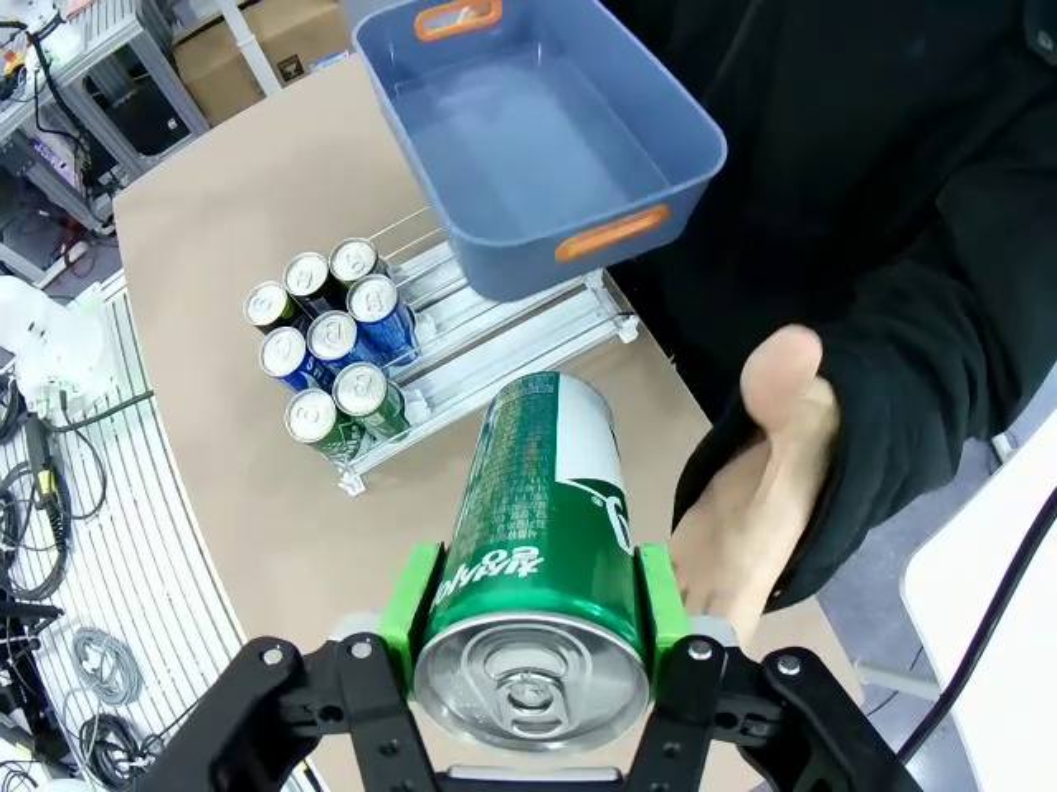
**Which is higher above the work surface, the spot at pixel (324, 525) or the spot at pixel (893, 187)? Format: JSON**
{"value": "spot at pixel (893, 187)"}

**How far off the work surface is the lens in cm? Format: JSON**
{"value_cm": 64.9}

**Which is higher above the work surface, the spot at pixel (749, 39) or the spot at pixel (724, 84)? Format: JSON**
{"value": "spot at pixel (749, 39)"}

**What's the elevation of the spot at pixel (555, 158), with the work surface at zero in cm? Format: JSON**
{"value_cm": 25.7}

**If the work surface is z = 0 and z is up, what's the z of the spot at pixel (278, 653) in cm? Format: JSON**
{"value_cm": 54.5}

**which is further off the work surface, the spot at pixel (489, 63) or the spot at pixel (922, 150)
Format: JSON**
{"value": "spot at pixel (922, 150)"}

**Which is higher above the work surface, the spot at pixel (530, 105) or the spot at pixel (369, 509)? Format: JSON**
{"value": "spot at pixel (530, 105)"}

